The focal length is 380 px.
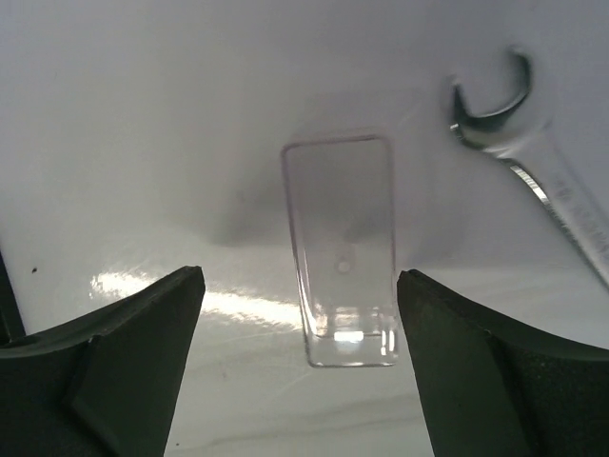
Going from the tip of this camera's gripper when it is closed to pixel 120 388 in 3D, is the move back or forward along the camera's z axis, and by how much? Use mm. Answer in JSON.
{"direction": "back", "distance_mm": 65}

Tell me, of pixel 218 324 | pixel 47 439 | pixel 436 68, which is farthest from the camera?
pixel 218 324

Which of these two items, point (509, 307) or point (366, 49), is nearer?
point (366, 49)

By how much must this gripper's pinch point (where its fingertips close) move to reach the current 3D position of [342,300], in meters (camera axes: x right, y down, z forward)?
(0.021, 0.013, 0.018)

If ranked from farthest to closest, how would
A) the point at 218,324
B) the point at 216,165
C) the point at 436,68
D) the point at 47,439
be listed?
the point at 218,324 > the point at 216,165 > the point at 436,68 > the point at 47,439

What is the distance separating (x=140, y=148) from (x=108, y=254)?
0.05 m

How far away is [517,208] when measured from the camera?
0.14 m

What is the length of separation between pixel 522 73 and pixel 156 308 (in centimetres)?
14.1

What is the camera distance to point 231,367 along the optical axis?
18.6 cm

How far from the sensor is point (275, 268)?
0.17 metres

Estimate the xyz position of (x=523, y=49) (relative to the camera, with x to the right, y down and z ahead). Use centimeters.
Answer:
(7.3, -6.2, 12.5)

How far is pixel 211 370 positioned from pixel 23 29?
0.17 m

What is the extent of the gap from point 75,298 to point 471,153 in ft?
0.63

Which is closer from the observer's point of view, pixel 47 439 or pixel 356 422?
pixel 47 439

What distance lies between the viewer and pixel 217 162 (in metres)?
0.15

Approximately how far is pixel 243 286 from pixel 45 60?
0.12 meters

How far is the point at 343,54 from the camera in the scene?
0.13m

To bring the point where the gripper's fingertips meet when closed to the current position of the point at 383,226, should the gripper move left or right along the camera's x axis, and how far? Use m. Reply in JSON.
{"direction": "right", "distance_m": 0.037}

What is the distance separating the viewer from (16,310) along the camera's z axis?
0.19m

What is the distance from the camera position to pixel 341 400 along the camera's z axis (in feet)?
0.61

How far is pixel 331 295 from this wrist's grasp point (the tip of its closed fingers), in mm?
26

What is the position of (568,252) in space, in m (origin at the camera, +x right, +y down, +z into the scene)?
(0.105, 0.009, 0.149)

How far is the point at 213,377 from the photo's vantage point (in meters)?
0.19

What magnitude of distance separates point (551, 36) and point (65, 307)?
235 mm

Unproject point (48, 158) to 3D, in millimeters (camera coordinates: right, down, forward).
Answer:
(-111, -31, 158)

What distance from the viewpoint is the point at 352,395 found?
18.4 cm

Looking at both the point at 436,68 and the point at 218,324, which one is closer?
the point at 436,68
